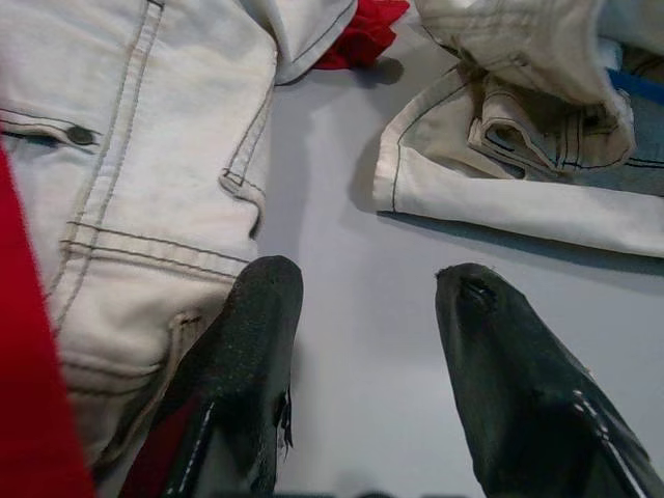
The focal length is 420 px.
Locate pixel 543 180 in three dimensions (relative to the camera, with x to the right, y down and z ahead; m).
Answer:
(0.121, -0.041, 0.243)

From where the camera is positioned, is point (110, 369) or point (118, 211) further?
point (118, 211)

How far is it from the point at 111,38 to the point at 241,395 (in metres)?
0.179

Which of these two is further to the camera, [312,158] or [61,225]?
[312,158]

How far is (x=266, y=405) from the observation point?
6.4 cm

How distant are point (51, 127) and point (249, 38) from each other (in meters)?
0.133

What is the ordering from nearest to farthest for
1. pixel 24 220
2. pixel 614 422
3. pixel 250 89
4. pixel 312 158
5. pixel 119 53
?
pixel 614 422 → pixel 24 220 → pixel 119 53 → pixel 250 89 → pixel 312 158

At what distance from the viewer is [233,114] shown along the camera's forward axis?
0.640 feet

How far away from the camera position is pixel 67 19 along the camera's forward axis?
0.554 feet

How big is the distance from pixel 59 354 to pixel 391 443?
113mm

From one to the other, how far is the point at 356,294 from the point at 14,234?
0.133 m

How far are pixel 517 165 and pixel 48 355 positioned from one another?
23.8cm

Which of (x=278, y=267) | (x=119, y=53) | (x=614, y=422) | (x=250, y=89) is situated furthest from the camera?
(x=250, y=89)

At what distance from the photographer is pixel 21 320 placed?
0.102 m

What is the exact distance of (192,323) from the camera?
5.18 inches

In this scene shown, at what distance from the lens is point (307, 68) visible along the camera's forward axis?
1.054ft

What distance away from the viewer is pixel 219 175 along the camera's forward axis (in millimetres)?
169

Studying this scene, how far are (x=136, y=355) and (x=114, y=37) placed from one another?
0.454 ft

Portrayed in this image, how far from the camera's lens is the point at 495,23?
8.81 inches

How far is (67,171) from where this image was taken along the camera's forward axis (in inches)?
5.39

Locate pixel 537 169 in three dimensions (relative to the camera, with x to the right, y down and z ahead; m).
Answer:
(0.118, -0.047, 0.243)

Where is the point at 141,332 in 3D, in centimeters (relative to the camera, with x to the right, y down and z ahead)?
(-5.5, 2.3, 12.0)

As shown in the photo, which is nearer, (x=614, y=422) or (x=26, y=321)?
(x=614, y=422)
